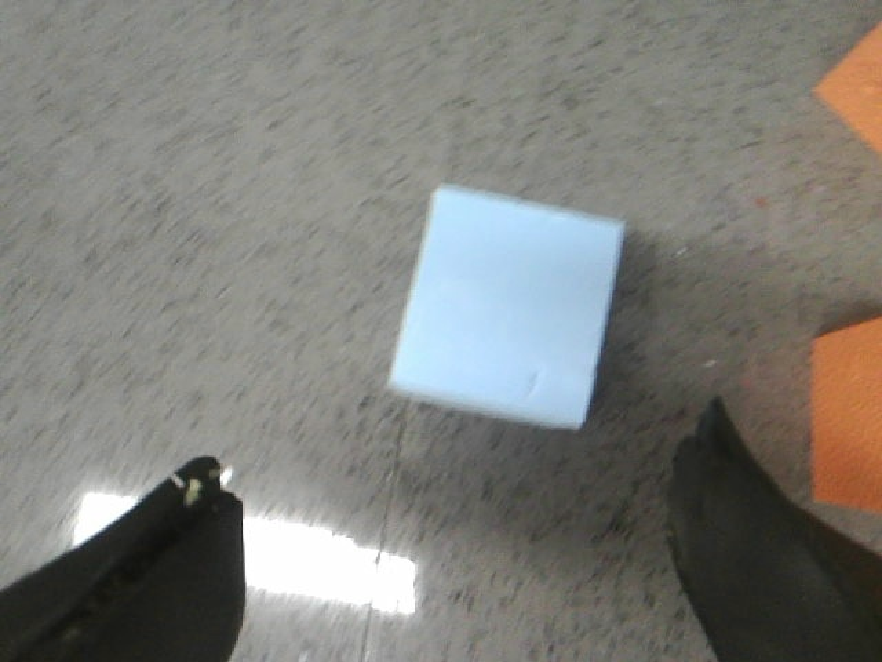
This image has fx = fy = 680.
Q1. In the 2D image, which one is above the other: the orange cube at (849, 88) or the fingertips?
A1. The orange cube at (849, 88).

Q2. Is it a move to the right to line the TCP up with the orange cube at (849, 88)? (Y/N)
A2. Y

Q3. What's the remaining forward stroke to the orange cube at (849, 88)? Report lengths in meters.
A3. 0.178 m forward.

